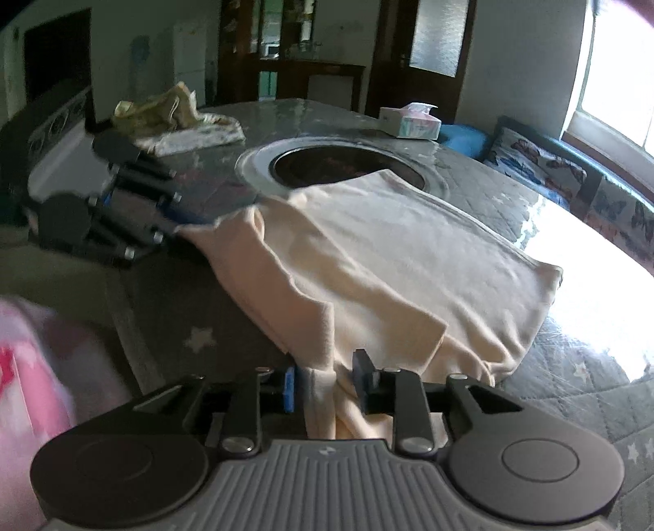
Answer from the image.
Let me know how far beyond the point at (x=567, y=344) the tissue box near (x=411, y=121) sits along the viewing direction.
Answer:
14.5 inches
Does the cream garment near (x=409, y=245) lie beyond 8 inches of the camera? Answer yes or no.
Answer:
yes
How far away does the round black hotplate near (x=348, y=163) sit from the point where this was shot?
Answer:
18.0 inches
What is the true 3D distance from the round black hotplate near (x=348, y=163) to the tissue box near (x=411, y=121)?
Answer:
10.1 inches
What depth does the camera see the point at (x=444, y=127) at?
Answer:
55.4 inches
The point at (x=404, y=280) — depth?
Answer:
9.7 inches
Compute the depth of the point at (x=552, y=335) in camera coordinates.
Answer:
8.7 inches
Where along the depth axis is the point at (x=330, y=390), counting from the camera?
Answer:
5.3 inches
